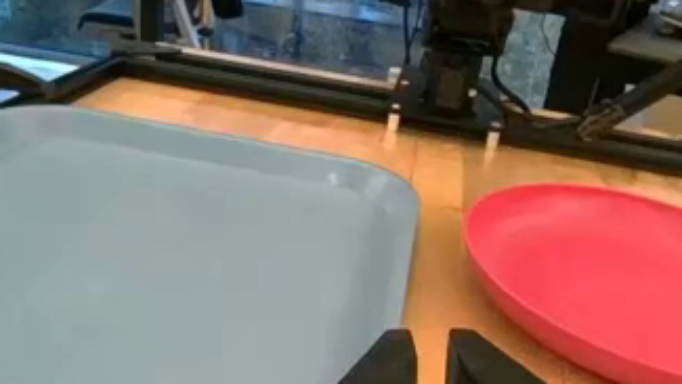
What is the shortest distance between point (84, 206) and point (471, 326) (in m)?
0.271

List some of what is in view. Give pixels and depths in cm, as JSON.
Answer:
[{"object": "plate", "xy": [662, 286], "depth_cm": 46.8}]

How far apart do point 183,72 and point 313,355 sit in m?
0.480

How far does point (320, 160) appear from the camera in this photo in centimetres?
54.6

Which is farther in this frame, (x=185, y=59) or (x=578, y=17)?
(x=185, y=59)

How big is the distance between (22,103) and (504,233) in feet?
1.414

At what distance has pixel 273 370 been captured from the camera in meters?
0.341

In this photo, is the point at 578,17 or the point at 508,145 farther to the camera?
the point at 508,145

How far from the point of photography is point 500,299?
1.279ft

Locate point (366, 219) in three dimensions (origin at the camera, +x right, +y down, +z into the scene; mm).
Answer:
(19, 21, 508)

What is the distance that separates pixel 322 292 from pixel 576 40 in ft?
2.395

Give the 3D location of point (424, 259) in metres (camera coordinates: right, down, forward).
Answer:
(0.058, 0.047, 0.466)

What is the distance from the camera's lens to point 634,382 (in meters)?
0.344

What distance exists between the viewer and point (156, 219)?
1.531ft

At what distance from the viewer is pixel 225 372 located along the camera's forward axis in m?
0.336

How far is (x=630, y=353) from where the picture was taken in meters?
0.389

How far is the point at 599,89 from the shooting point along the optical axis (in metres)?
0.994

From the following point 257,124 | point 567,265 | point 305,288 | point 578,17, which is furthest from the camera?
point 257,124
